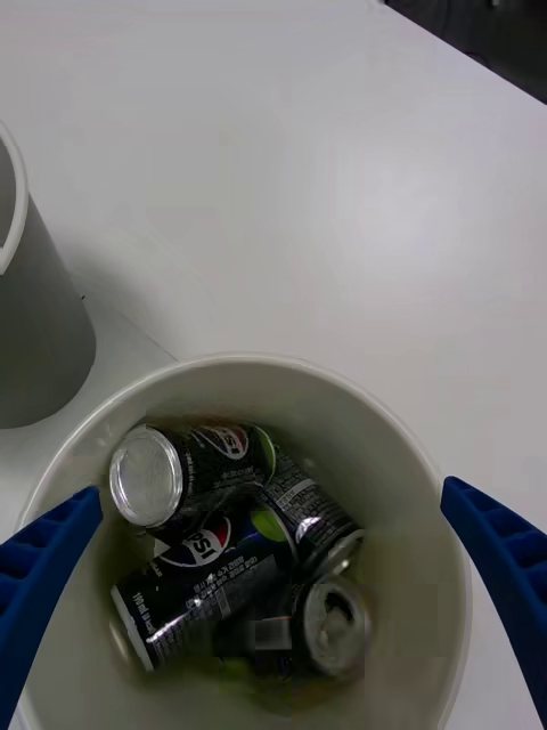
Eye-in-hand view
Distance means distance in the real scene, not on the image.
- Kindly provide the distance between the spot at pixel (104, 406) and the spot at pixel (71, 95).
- 53.8 cm
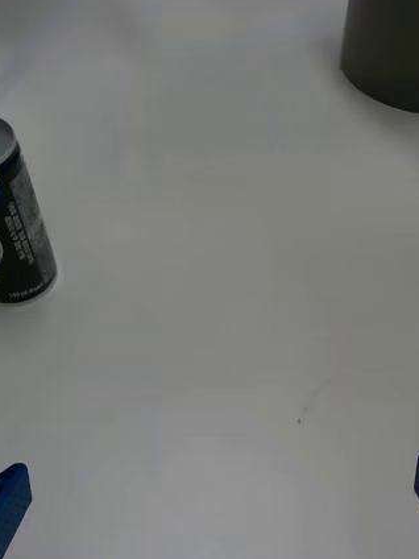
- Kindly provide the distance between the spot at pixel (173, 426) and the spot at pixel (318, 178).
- 24.3 cm
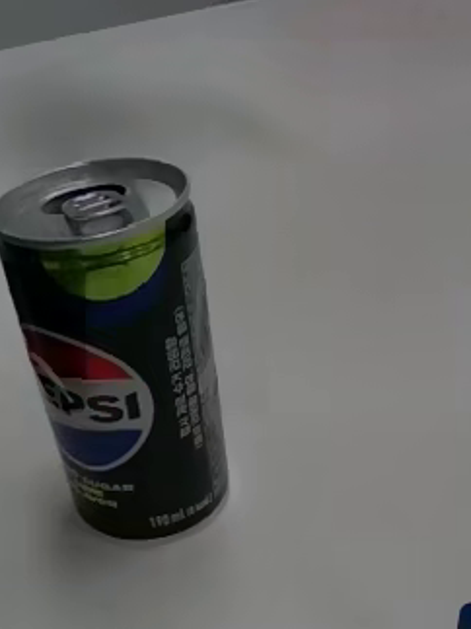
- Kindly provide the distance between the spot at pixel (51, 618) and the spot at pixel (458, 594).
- 11.1 cm
